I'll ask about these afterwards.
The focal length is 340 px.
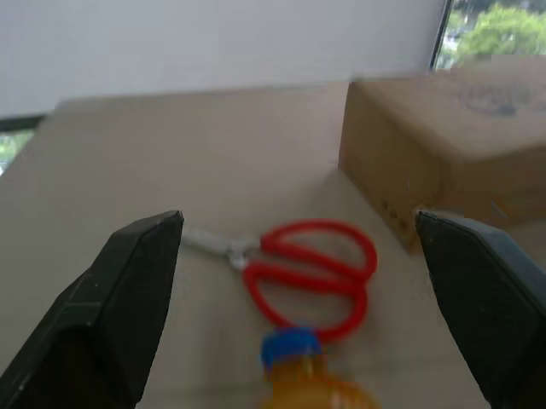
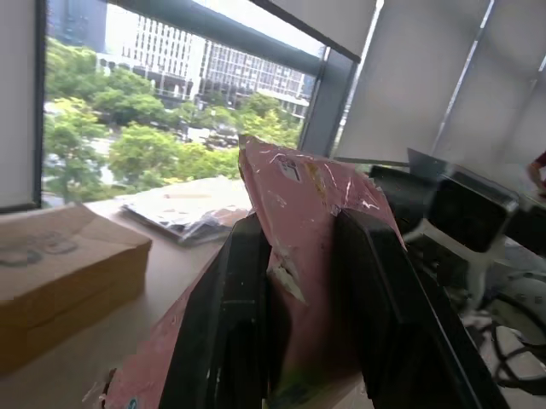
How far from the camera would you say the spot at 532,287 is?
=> approximately 10.1 inches
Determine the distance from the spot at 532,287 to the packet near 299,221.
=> approximately 10.6 inches
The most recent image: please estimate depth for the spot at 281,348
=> approximately 2.6 inches
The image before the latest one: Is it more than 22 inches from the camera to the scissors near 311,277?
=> no
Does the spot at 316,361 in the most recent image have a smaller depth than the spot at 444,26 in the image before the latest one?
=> yes
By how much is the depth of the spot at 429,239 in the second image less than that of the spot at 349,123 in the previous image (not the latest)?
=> 4.1 inches
